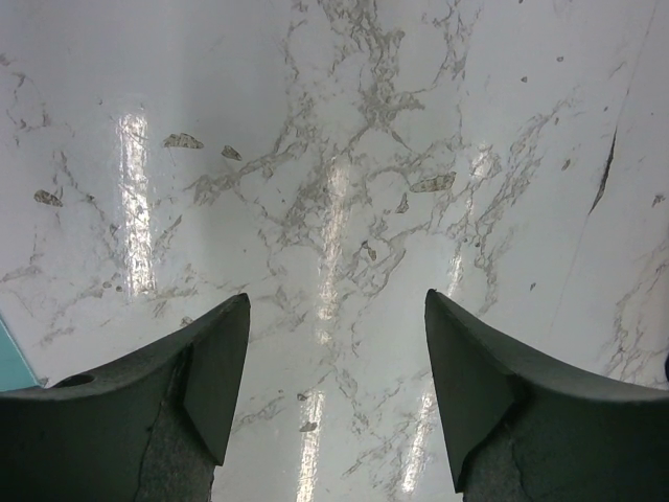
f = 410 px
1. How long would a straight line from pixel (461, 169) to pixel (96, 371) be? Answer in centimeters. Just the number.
19.5
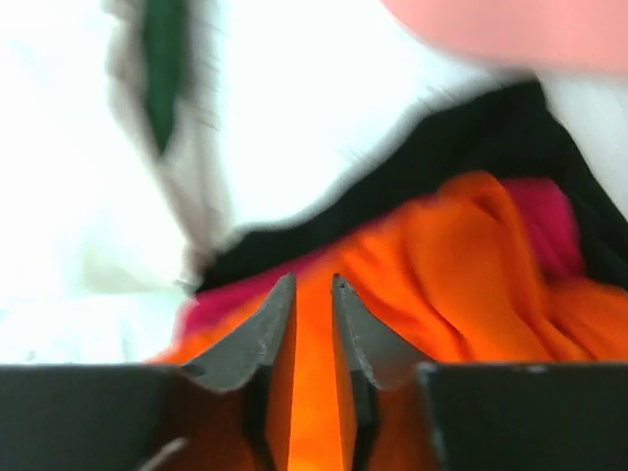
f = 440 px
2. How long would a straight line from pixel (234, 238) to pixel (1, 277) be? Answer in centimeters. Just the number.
24.5
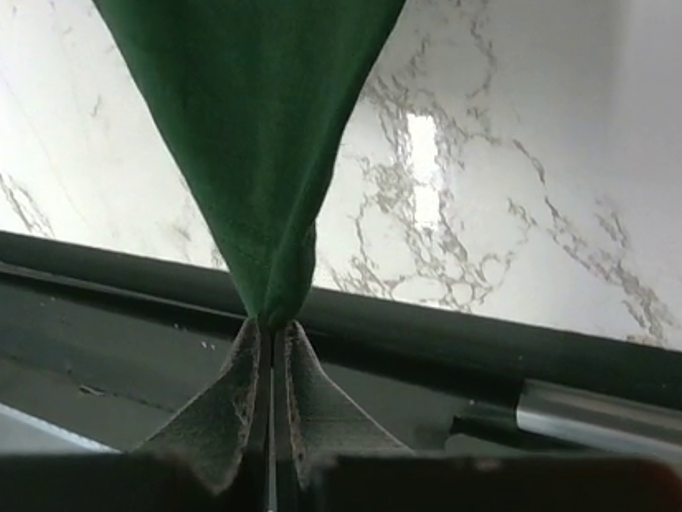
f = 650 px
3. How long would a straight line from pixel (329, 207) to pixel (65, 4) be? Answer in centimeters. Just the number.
15.1
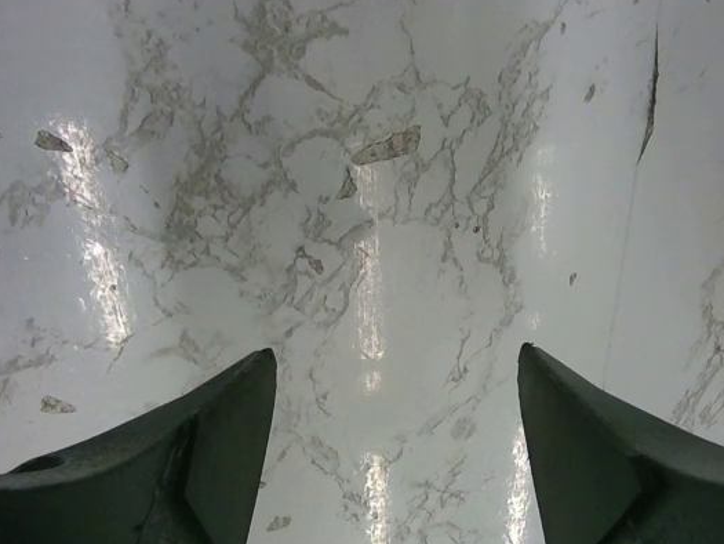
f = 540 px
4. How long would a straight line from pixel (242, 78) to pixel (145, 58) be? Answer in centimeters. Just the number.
2.8
